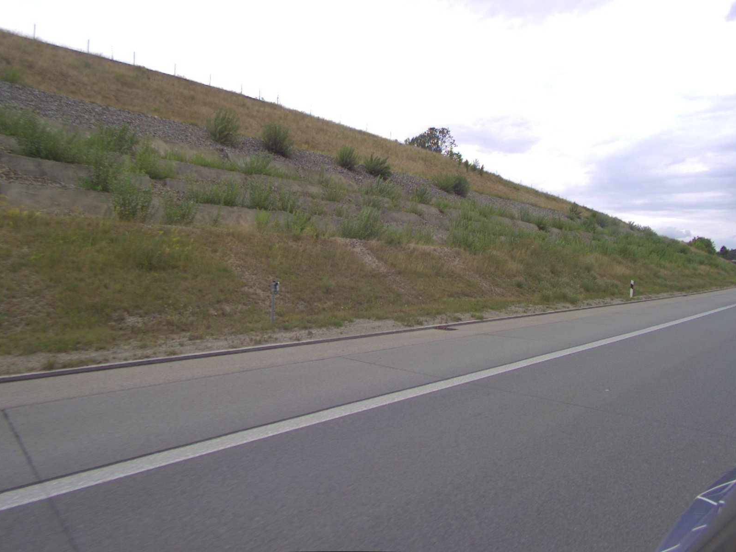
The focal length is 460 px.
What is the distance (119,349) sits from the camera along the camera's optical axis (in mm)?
7801

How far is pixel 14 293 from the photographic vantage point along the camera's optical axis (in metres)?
8.61

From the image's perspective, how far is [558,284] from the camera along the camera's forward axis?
79.9 ft

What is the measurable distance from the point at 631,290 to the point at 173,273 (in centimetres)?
2868

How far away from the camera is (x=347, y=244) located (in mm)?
18200

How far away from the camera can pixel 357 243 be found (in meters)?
19.1

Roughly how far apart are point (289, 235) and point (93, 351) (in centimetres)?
988

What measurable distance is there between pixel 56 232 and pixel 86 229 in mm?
868

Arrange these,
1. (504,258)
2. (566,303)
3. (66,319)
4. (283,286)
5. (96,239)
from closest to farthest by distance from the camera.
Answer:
(66,319) < (96,239) < (283,286) < (566,303) < (504,258)

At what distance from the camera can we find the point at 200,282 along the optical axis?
1144 cm

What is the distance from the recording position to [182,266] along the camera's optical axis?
11837mm

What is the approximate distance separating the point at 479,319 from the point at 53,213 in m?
13.4

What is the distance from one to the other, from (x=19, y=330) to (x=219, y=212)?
945 centimetres

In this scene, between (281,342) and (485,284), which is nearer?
(281,342)

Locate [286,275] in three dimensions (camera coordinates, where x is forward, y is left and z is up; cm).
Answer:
(1372, 247, 1)

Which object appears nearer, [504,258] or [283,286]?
[283,286]

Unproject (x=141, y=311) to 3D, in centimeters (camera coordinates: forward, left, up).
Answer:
(950, 483, -74)

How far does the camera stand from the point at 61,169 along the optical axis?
16.1 m

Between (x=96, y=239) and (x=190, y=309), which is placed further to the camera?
(x=96, y=239)

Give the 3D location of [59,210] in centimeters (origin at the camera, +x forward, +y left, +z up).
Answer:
(1173, 822, 166)

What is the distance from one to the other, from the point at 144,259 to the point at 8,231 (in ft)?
9.97

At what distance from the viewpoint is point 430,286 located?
17533 millimetres

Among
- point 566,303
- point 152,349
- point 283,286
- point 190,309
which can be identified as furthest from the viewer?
point 566,303
